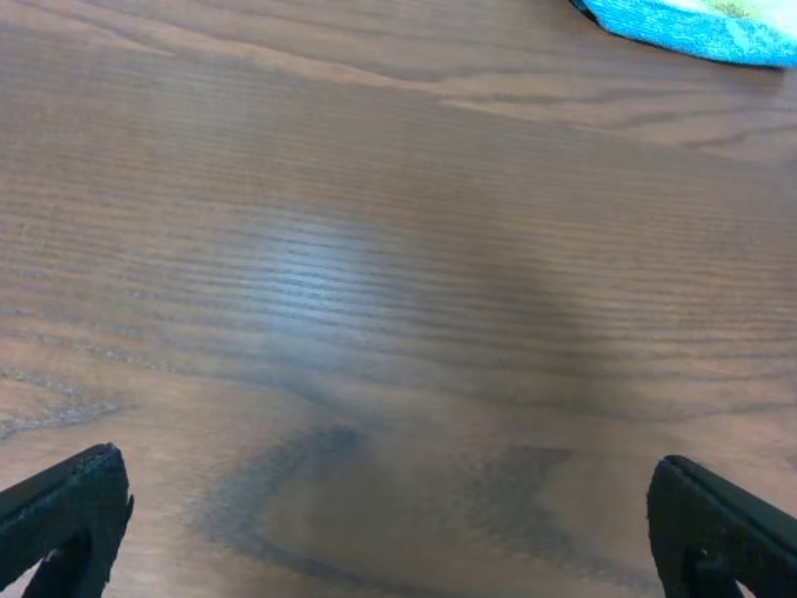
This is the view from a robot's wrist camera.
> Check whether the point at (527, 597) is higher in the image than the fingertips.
No.
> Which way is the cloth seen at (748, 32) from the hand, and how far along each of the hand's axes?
23.5 centimetres to the right, 8.3 centimetres up and 31.7 centimetres forward from the fingertips.
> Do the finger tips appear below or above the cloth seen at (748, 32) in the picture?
In the picture, the finger tips are below the cloth seen at (748, 32).
